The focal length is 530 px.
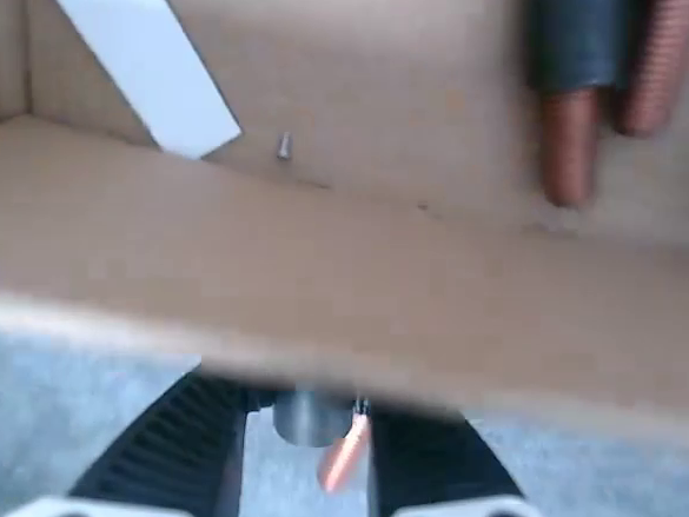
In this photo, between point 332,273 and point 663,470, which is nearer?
point 332,273

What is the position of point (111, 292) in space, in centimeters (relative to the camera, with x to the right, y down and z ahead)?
(-2.7, 0.4, 6.2)

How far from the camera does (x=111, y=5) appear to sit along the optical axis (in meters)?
0.103

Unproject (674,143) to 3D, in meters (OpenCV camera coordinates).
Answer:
(0.070, -0.025, 0.113)

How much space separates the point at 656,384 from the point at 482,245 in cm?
4.0

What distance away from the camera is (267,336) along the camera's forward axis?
0.060 m

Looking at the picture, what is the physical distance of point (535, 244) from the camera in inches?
4.32

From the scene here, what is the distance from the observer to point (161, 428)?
0.092m

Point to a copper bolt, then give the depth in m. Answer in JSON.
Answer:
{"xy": [336, 462], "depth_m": 0.146}

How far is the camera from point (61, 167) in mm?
91

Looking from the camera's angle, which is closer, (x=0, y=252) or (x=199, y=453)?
(x=0, y=252)

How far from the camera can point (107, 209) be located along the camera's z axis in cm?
8.1

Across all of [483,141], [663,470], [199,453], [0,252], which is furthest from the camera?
[663,470]

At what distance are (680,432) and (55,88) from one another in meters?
0.123

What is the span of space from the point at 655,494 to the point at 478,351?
0.438ft

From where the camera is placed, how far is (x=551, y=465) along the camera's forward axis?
15.5 cm

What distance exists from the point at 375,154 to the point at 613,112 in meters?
0.049

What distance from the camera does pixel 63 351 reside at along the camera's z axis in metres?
0.141
